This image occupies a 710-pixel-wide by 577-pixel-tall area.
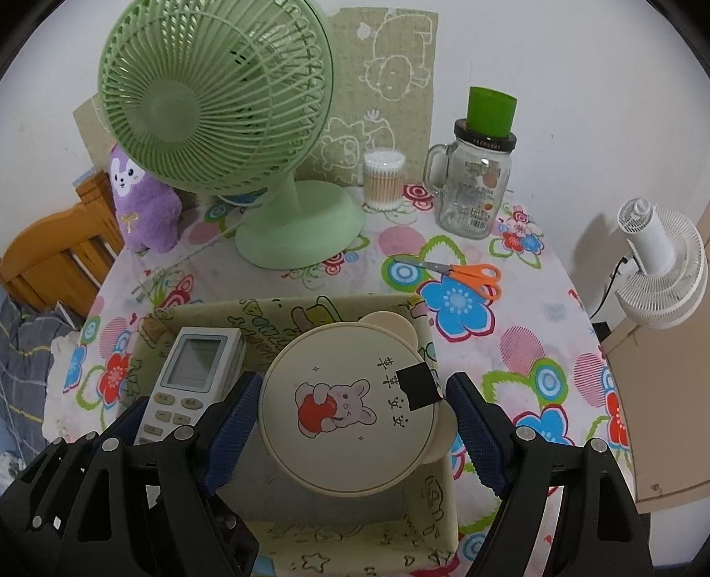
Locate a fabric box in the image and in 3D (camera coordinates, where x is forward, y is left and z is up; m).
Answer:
(312, 527), at (0.134, 0.029, -0.158)

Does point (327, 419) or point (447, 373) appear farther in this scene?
point (447, 373)

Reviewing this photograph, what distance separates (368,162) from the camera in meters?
0.340

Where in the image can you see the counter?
(516, 318)

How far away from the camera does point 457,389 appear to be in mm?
99

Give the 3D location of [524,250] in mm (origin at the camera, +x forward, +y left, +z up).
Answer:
(328, -229, 55)

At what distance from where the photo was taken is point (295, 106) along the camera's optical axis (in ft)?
0.506

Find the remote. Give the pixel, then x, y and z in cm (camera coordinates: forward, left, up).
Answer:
(194, 377), at (13.1, 8.9, -4.8)

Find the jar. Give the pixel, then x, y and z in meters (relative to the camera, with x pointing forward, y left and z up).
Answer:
(471, 195), at (0.290, -0.133, 0.108)

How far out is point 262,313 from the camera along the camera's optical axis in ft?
0.560

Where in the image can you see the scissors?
(466, 274)

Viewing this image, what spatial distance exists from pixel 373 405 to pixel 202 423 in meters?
0.064

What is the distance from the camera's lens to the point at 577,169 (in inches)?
15.26

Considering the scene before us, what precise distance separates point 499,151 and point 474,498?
12.82 inches

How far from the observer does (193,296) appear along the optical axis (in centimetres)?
30.4

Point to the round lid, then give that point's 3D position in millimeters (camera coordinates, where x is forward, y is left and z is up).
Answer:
[349, 409], at (103, 2, -47)

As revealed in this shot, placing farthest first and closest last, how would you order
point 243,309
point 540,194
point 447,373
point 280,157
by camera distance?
point 540,194
point 447,373
point 280,157
point 243,309

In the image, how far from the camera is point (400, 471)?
89 mm

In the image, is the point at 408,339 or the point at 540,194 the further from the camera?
the point at 540,194

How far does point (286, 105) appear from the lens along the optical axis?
15.1 cm

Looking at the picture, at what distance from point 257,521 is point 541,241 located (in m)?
0.460

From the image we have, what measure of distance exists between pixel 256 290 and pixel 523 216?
0.400 m

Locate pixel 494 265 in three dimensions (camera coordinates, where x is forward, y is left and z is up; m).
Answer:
(0.313, -0.171, 0.030)
